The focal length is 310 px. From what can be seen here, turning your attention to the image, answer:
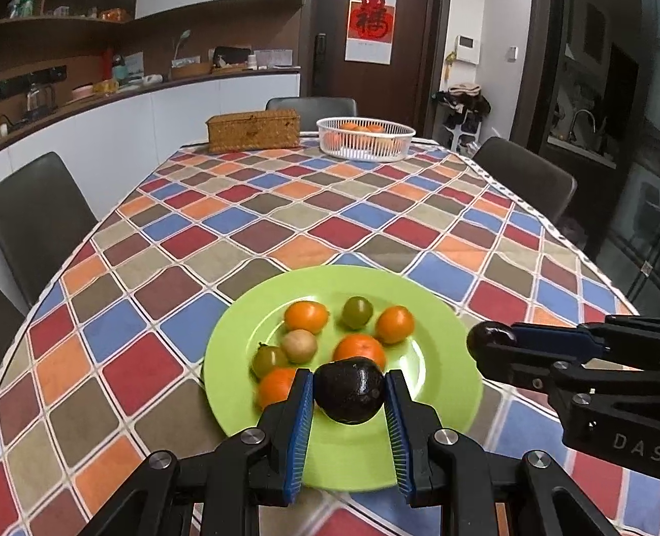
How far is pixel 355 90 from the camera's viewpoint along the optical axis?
199.8 centimetres

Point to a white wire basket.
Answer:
[366, 138]

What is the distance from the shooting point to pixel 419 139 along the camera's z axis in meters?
1.023

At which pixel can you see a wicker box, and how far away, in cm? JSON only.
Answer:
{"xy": [253, 130], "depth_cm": 75.3}

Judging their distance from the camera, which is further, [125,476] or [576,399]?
[125,476]

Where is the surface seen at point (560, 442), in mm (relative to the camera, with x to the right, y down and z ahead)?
(185, 136, 171)

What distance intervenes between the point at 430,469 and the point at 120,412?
239 millimetres

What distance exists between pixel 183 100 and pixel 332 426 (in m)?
1.890

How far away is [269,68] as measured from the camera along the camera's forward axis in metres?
1.568

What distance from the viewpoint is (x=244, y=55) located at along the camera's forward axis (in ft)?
5.094

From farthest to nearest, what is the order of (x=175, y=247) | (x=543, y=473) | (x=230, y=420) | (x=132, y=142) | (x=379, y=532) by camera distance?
(x=132, y=142)
(x=175, y=247)
(x=230, y=420)
(x=379, y=532)
(x=543, y=473)

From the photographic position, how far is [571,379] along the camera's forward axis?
8.6cm

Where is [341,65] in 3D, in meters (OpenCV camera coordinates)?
(0.056, -1.436, 1.878)

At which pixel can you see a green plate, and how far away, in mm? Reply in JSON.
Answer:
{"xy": [433, 304], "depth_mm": 278}

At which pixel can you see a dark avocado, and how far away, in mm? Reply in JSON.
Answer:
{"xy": [350, 390], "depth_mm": 104}

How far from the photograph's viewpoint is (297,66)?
65.39 inches

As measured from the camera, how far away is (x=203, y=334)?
0.263m

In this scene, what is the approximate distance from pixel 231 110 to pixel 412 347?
1772 mm

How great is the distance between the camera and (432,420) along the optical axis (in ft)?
0.270

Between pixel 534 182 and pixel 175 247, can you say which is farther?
pixel 534 182

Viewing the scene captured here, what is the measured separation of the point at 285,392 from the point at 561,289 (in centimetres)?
38.0
